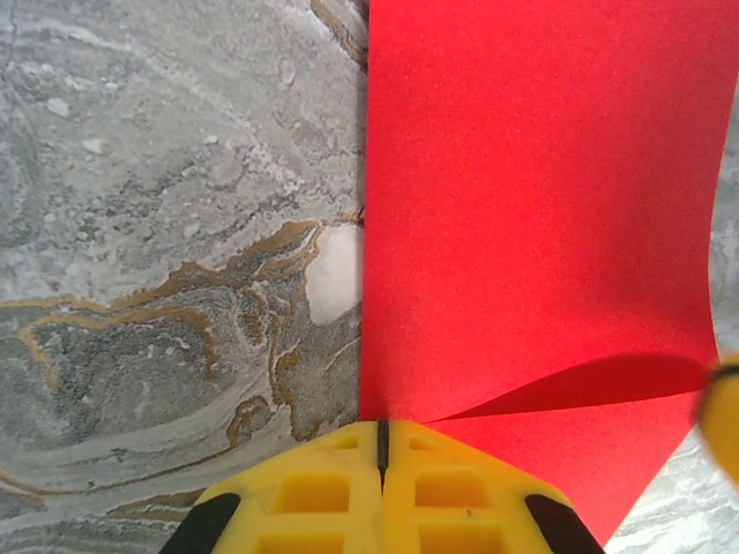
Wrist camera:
Operator: Is point <607, 441> less than 3 inches from the camera?
Robot: no
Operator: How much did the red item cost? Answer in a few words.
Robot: Can't tell from the photo
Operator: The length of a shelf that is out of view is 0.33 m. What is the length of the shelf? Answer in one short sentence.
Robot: The shelf is 0.33 m long.
Operator: When you look at this photo, can you tell me which of the two, the sheet at <531, 231> or point <71, 84>, is positioned farther away from the camera that took it?
Robot: the sheet at <531, 231>
Operator: Next, the distance between point <71, 84> and the sheet at <531, 231>. (Unit: inches)
Robot: 3.5 inches
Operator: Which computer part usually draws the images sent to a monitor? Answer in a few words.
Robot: The graphics processor (GPU)
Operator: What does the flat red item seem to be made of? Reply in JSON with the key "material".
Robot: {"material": "paper"}
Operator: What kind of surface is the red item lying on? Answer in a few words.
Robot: A grey marble-patterned surface
